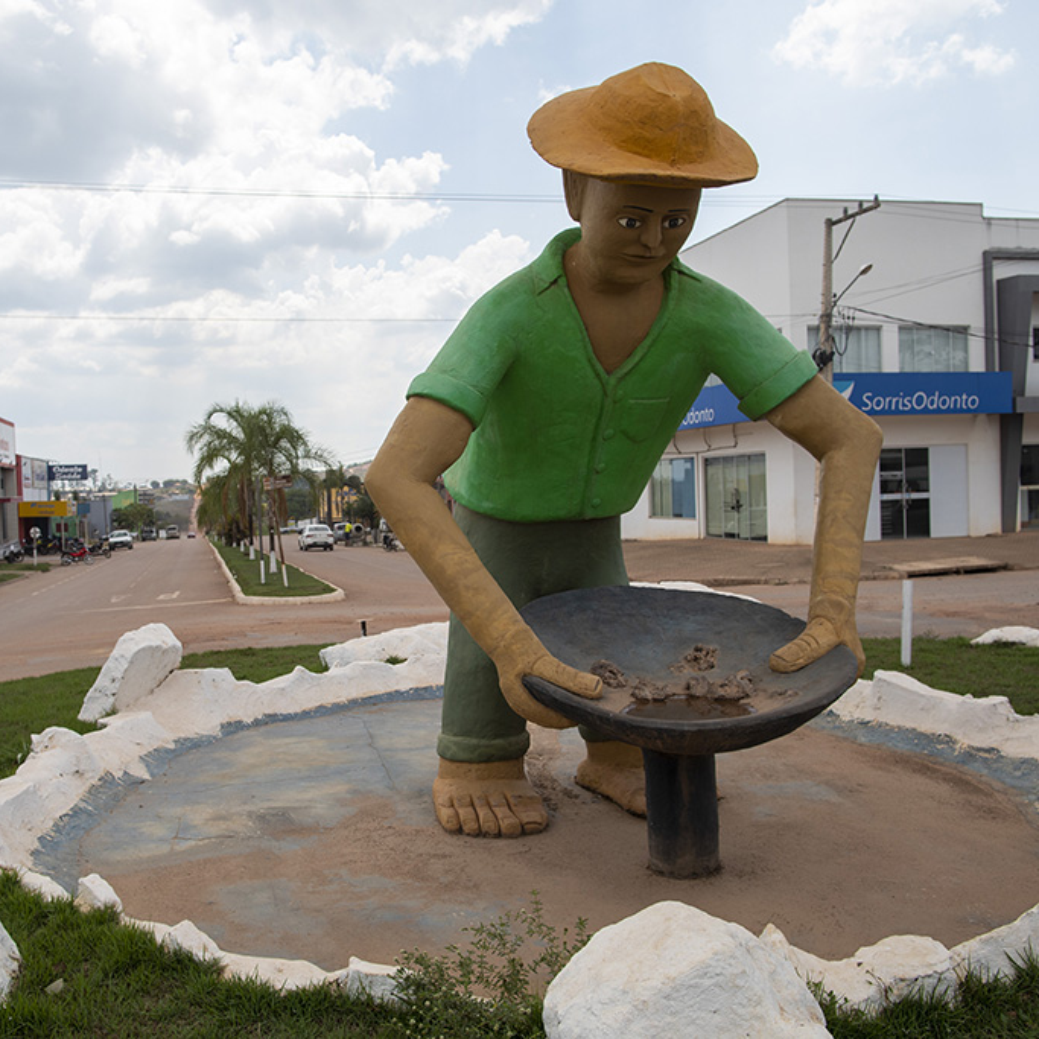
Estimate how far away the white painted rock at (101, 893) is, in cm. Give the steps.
Endpoints: (74, 903), (122, 903)
Actual span ≈ 13.6 cm
Span in the image = 122 - 74 = 48 px
Focal length ≈ 1010 px
Distance = focal length * actual span / span in the image = 1010 * 13.6 / 48 = 286.2 cm
